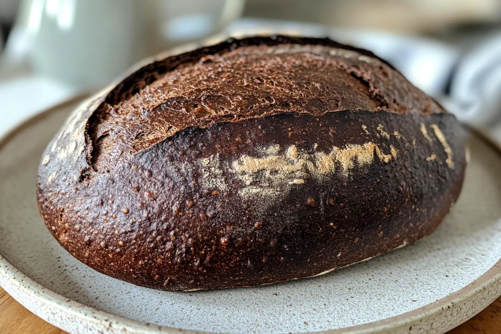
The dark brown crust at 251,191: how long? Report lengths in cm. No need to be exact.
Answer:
22 centimeters
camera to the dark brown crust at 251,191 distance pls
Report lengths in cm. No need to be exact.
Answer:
38 centimeters
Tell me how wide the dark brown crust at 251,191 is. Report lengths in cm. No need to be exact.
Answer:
12 centimeters
